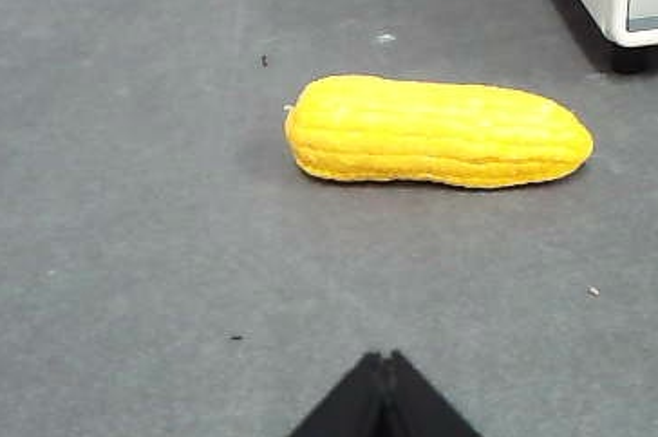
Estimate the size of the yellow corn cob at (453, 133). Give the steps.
True size: about 13.5 cm
Edges: (286, 124), (591, 141)
Size in pixels = sqrt((591 - 286)^2 + (141 - 124)^2) = 305 px
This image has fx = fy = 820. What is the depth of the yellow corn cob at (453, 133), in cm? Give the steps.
Depth = focal length * true size / size in pixels = 820 * 13.5 / 305 = 36.3 cm
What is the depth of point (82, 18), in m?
0.59
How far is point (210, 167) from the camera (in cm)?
40.6
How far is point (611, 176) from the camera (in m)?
0.36
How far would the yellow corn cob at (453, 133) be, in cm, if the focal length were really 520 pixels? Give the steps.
Depth = focal length * true size / size in pixels = 520 * 13.5 / 305 = 23.0 cm
